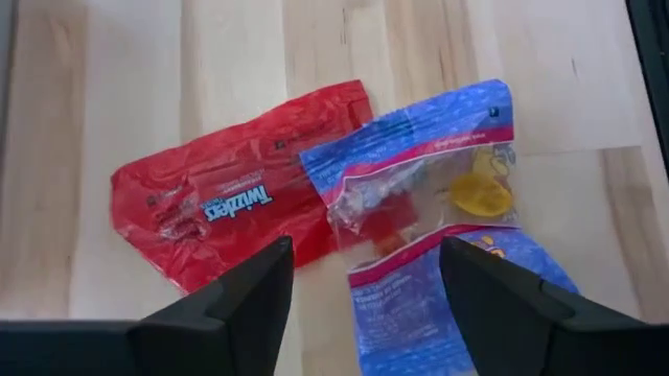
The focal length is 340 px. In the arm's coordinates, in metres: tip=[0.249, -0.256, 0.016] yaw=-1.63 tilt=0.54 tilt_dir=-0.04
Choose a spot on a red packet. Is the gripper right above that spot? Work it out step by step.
Red packet: pixel (235, 198)
Where the gripper would land: (366, 250)
Gap right in the image ≈ -0.048 m
Gap up in the image ≈ 0.020 m
Image right, in the arm's axes = (cos(yaw), sin(yaw)) = (cos(-1.63), sin(-1.63)) = (-0.059, -0.998)
Image up, in the arm's axes = (-sin(yaw), cos(yaw)) = (0.998, -0.059)
Move = gap right × image right + gap up × image up = -0.048 × (-0.059, -0.998) + 0.020 × (0.998, -0.059) = (0.023, 0.047) m
Goal = tip + move = (0.249, -0.256) + (0.023, 0.047) = (0.272, -0.209) m
Length of the move = √(0.023² + 0.047²) = 0.052 m
Lined up (within 0.02 m)? 0.052 ≥ 0.02, so no
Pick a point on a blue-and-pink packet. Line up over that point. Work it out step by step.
Blue-and-pink packet: pixel (439, 198)
Where the gripper would land: (366, 250)
Gap right in the image ≈ 0.026 m
Gap up in the image ≈ 0.018 m
Image right, in the arm's axes = (cos(yaw), sin(yaw)) = (cos(-1.63), sin(-1.63)) = (-0.059, -0.998)
Image up, in the arm's axes = (-sin(yaw), cos(yaw)) = (0.998, -0.059)
Move = gap right × image right + gap up × image up = 0.026 × (-0.059, -0.998) + 0.018 × (0.998, -0.059) = (0.016, -0.027) m
Goal = tip + move = (0.249, -0.256) + (0.016, -0.027) = (0.265, -0.283) m
Length of the move = √(0.016² + (-0.027)²) = 0.031 m
Lined up before the move (within 0.02 m)? 0.031 ≥ 0.02, so no
